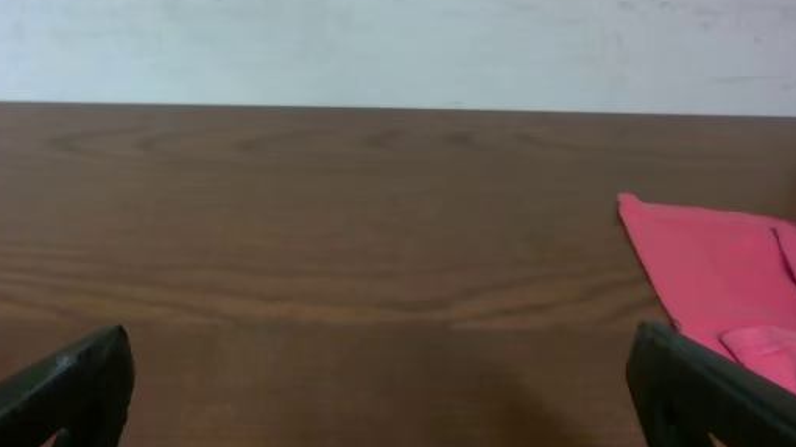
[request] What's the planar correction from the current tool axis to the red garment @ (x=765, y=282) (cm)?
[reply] right: 27.0 / down: 13.8
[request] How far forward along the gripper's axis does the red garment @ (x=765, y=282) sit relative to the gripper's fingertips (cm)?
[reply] 21.7
